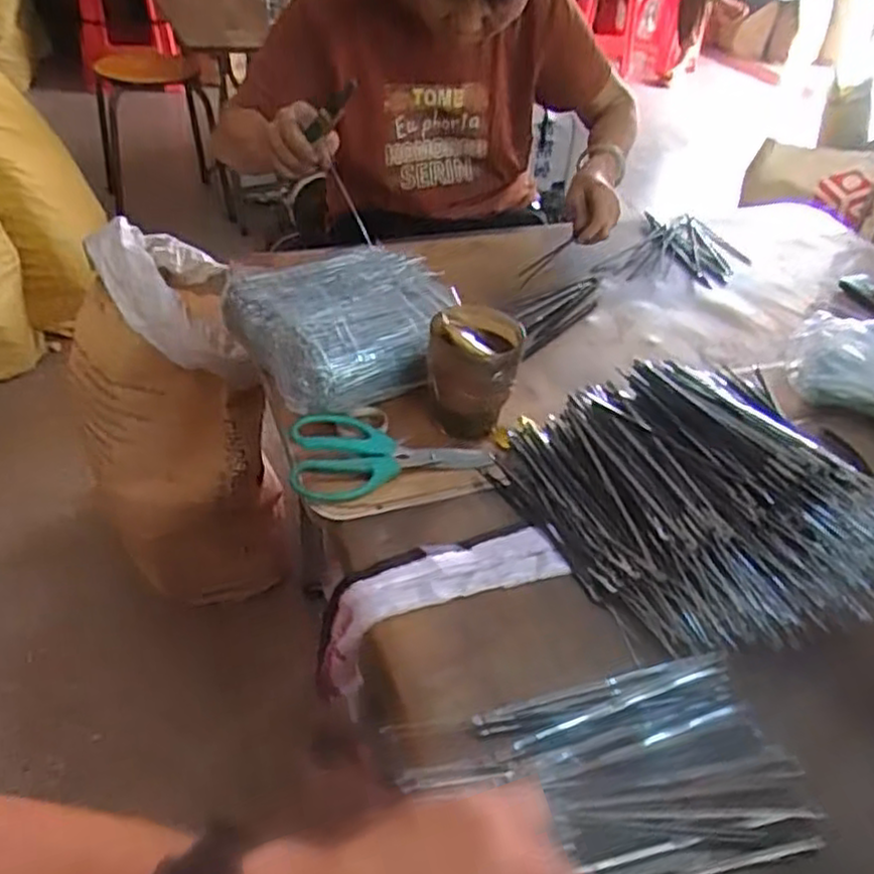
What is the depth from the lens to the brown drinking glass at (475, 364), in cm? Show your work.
Opposite edges: (475, 305), (475, 439)
Physical size across the line of sight ≈ 12.8 cm
Size in pixels = 439 − 305 = 134 px
Focal length ≈ 730 px
Distance from the camera = focal length × physical size / size in pixels = 730 × 12.8 / 134 = 69.7 cm
